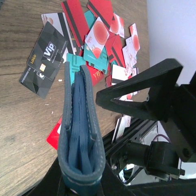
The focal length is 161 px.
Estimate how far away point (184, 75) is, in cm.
60.7
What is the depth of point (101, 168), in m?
0.05
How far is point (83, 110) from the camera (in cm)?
7.0
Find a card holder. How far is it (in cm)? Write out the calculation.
Position in the image: (80, 135)
Endpoints: (61, 128), (99, 128)
Size in pixels = 99 - 61 = 38 px
Real size ≈ 1.4 cm
Depth = focal length * real size / size in pixels = 161 * 1.4 / 38 = 5.9 cm
